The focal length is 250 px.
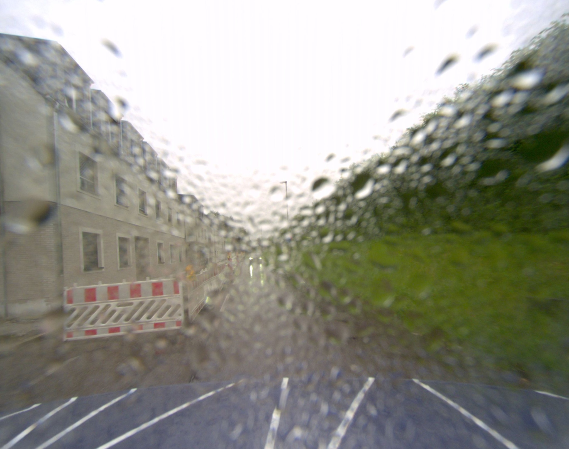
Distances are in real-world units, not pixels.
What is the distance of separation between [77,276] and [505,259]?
40.2 ft

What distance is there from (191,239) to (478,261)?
1082 inches

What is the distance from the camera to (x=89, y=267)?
9410mm

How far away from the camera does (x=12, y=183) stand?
296 inches

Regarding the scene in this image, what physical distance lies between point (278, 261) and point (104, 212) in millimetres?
19686

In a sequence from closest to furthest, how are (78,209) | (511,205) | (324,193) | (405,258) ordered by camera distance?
(511,205) → (405,258) → (78,209) → (324,193)

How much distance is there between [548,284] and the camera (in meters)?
4.28

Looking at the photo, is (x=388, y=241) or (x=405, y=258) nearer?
(x=405, y=258)

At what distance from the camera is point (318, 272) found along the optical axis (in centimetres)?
1366

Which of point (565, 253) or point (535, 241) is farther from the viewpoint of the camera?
point (535, 241)

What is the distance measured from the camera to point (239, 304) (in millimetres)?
8067

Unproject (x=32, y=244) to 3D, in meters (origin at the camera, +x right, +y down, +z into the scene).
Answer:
(-7.26, 0.60, 7.34)

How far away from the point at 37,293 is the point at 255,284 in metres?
9.10

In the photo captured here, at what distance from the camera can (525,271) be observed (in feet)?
15.7

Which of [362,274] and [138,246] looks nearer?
[362,274]

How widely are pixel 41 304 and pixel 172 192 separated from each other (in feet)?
52.6

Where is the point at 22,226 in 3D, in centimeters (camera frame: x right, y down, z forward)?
(-752, 8, 738)

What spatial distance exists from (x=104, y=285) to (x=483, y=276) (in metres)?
12.4

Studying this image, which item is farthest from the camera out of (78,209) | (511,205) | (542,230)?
(78,209)

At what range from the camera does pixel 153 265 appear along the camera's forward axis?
603 inches

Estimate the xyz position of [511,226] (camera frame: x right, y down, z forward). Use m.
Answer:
(5.90, 0.06, 6.56)

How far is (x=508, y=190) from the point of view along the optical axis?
6758 mm

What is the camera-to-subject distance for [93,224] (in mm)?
9775
